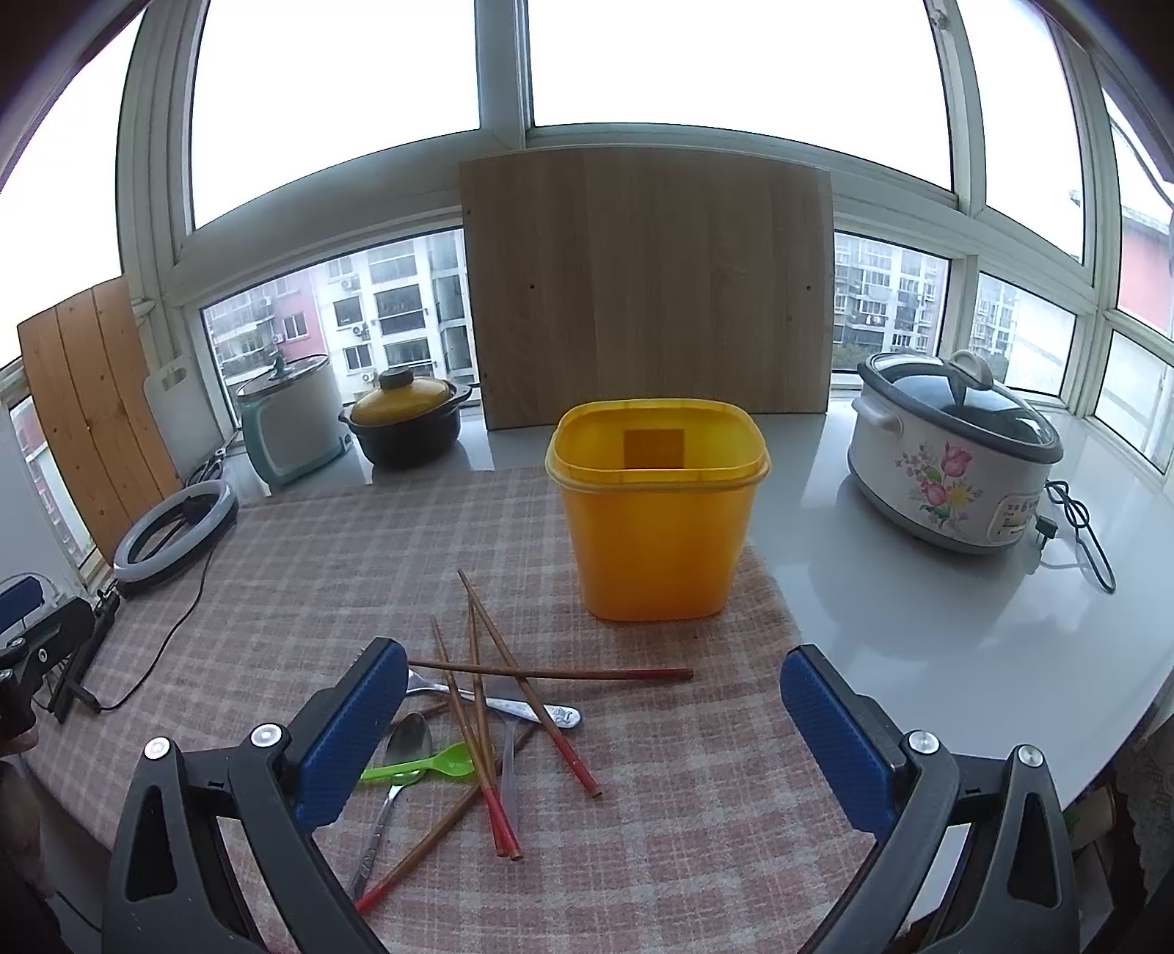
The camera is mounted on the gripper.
shallower of the yellow bin located at (657,529) and the checked cloth located at (309,558):
the yellow bin
